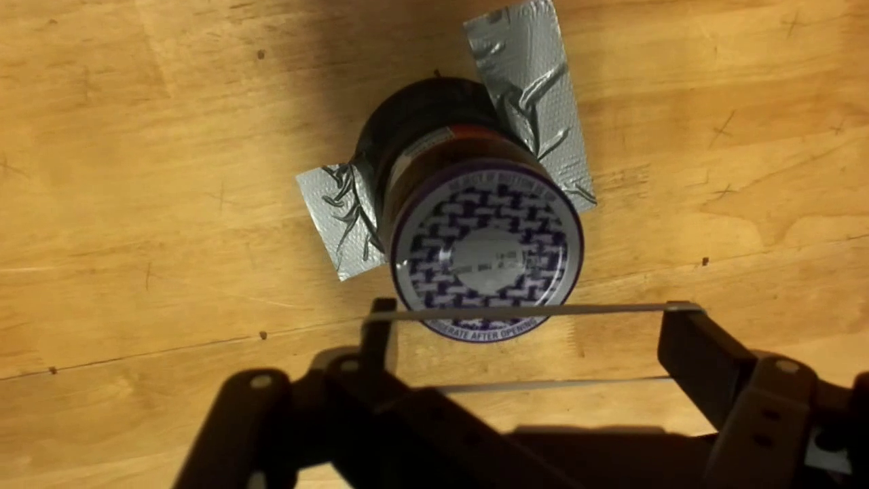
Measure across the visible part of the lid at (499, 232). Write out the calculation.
Real size ~ 6.7 cm
Opposite edges: (393, 236), (580, 229)
Size in the image = sqrt((580 - 393)**2 + (236 - 229)**2) = 187 px
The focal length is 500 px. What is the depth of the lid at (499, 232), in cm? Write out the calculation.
Depth = focal length * real size / size in the image = 500 * 6.7 / 187 = 17.9 cm
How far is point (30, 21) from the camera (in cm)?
24.3
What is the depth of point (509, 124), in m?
0.276
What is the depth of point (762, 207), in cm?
31.4
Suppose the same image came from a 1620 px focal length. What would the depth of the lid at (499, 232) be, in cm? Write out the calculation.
Depth = focal length * real size / size in the image = 1620 * 6.7 / 187 = 58.0 cm
